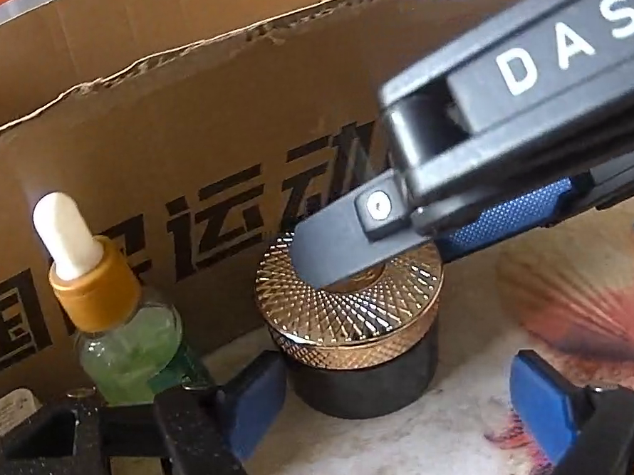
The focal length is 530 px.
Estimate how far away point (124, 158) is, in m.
0.13
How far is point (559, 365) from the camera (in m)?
0.19
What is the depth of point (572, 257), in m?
0.23
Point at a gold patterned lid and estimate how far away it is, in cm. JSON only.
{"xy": [356, 323], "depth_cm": 14.8}
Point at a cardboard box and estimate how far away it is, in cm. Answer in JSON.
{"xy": [186, 153], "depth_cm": 14.4}
